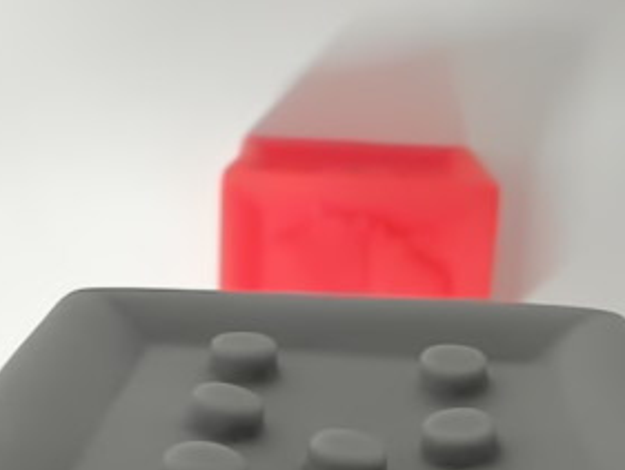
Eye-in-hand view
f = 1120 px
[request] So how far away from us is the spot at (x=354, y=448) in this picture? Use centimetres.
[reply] 7.8 centimetres
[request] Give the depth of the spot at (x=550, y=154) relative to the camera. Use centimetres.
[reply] 26.7 centimetres
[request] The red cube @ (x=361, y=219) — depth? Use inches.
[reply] 8.5 inches
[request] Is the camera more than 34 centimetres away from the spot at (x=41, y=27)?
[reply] no
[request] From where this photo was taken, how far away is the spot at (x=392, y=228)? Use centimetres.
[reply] 21.6 centimetres
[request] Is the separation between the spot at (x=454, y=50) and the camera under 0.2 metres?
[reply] no
